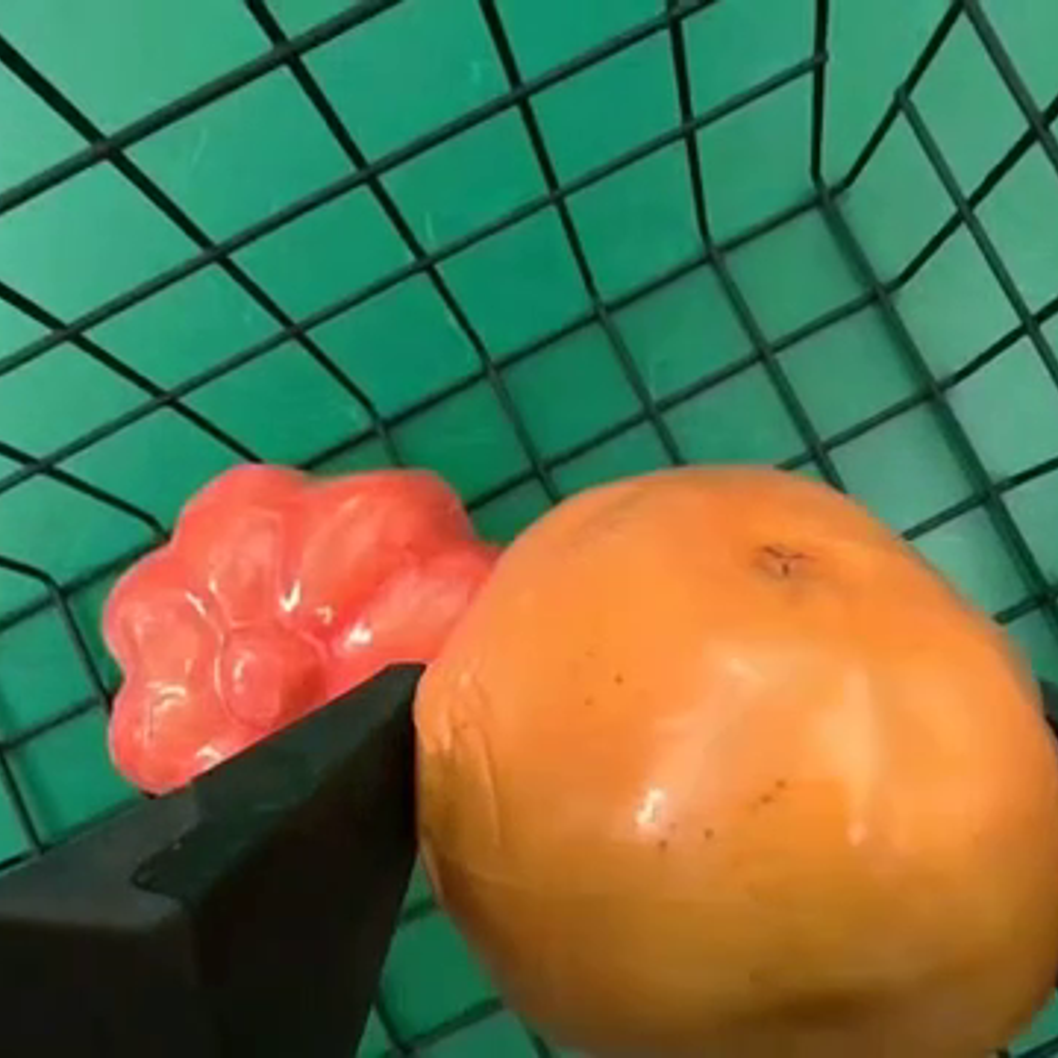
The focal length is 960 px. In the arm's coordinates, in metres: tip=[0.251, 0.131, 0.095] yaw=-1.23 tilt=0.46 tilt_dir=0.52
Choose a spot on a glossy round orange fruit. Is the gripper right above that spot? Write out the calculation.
Glossy round orange fruit: at (750, 771)
Going straight down, the gripper lands at: (704, 704)
Error right in the image ~ 0.003 m
Error up in the image ~ -0.002 m
Image right, in the arm's axes = (cos(yaw), sin(yaw)) = (cos(-1.23), sin(-1.23)) = (0.334, -0.942)
Image up, in the arm's axes = (-sin(yaw), cos(yaw)) = (0.942, 0.334)
Move = error right * image right + error up * image up = 0.003 * (0.334, -0.942) + (-0.002) * (0.942, 0.334) = (-0.001, -0.003) m
Goal = tip + move = (0.251, 0.131) + (-0.001, -0.003) = (0.250, 0.128) m
Distance to move = sqrt((-0.001)**2 + (-0.003)**2) = 0.003 m
Lined up (within 0.02 m)? 0.003 < 0.02, so yes
